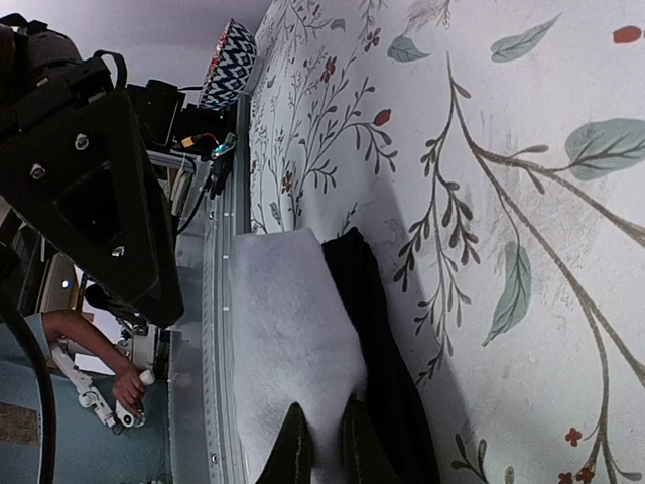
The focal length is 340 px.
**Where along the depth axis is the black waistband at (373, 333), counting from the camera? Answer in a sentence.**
The camera is separated from the black waistband at (373, 333) by 0.110 m.

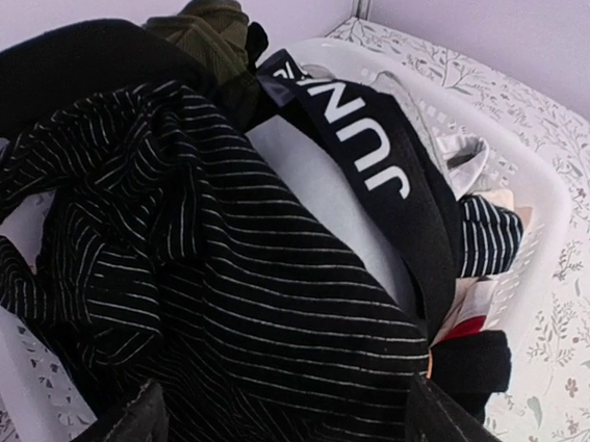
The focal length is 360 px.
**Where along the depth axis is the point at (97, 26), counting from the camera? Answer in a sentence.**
The camera is separated from the point at (97, 26) by 0.130 m.

